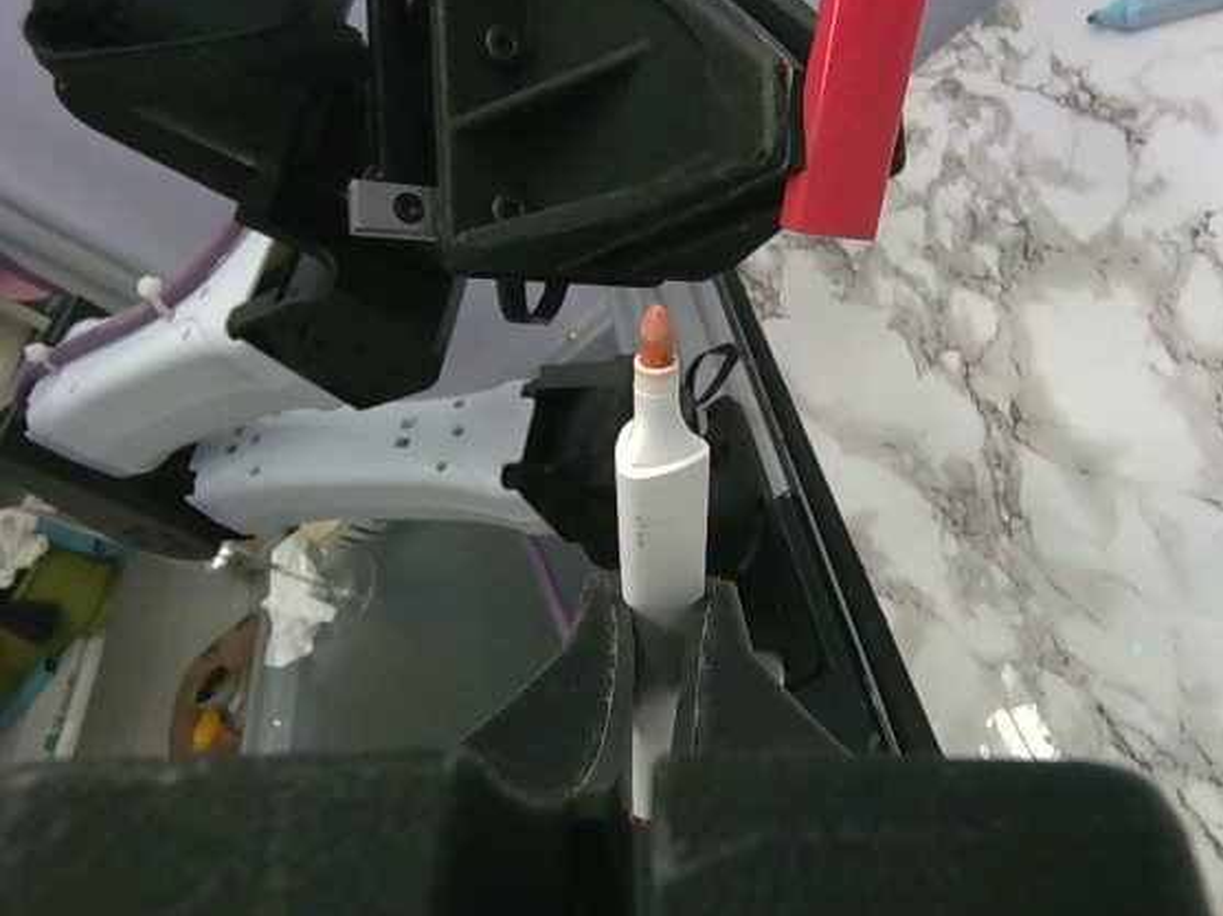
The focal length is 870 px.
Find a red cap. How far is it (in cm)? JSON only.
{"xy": [870, 3], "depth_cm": 9.6}
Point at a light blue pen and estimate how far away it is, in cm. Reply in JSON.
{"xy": [1145, 9], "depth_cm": 45.0}
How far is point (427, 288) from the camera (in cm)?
28.2
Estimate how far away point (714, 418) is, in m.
0.541
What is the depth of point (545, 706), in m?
0.089
